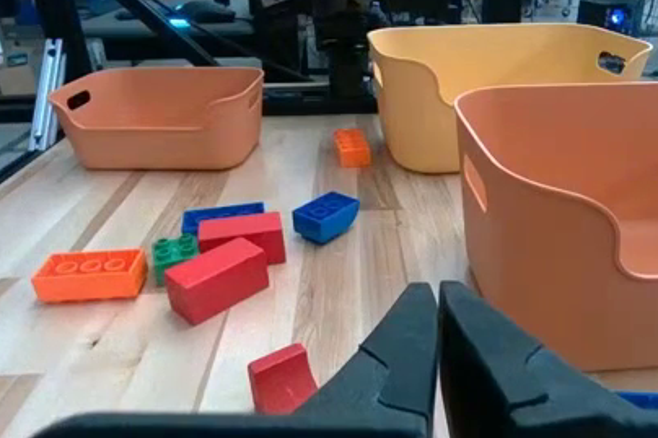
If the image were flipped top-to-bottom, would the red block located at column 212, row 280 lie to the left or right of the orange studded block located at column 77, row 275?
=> Right
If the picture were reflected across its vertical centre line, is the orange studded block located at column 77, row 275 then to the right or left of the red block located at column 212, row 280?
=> Right
